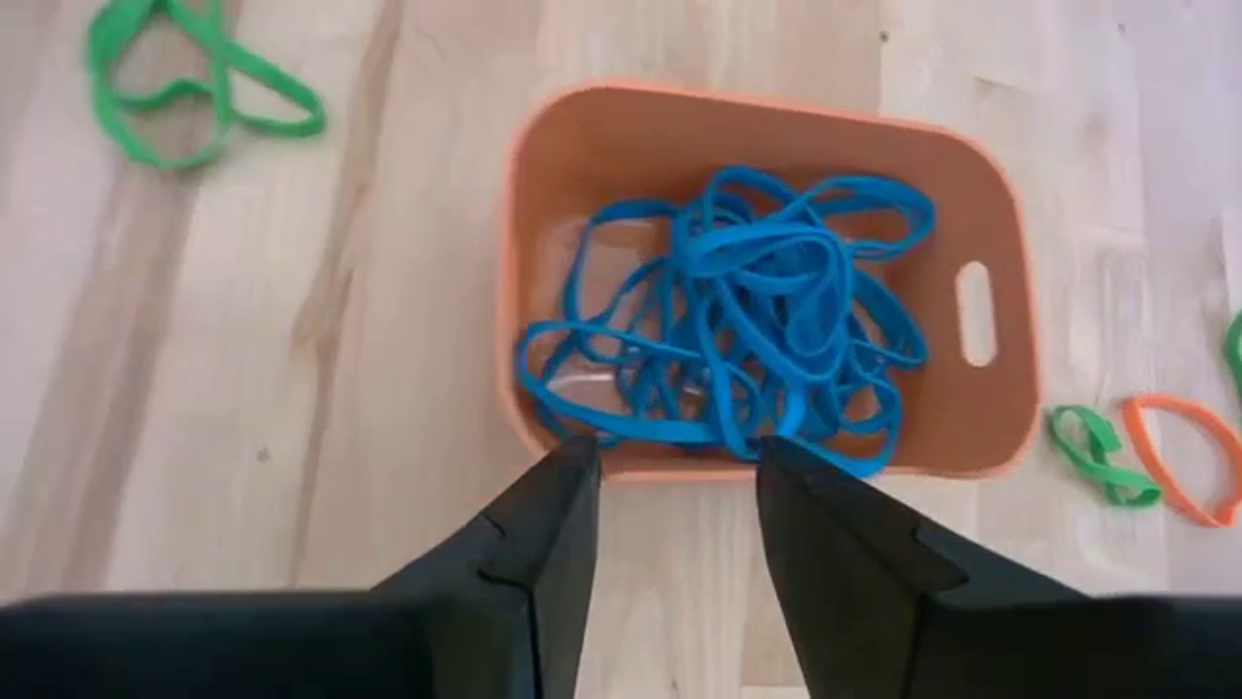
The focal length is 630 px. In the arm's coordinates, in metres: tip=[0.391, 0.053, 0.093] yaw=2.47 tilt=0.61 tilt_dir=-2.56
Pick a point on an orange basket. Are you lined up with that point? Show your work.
Orange basket: at (623, 142)
Where the gripper would land if lowered vertically: (618, 470)
Gap right in the image ≈ 0.001 m
Gap up in the image ≈ 0.093 m
Image right, in the arm's axes = (cos(yaw), sin(yaw)) = (cos(2.47), sin(2.47)) = (-0.783, 0.622)
Image up, in the arm's axes = (-sin(yaw), cos(yaw)) = (-0.622, -0.783)
Move = gap right · image right + gap up · image up = 0.001 · (-0.783, 0.622) + 0.093 · (-0.622, -0.783) = (-0.059, -0.072) m
New position = tip + move = (0.391, 0.053) + (-0.059, -0.072) = (0.332, -0.019) m
Distance to move = √((-0.059)² + (-0.072)²) = 0.093 m
Lined up (within 0.02 m)? 0.093 ≥ 0.02, so no
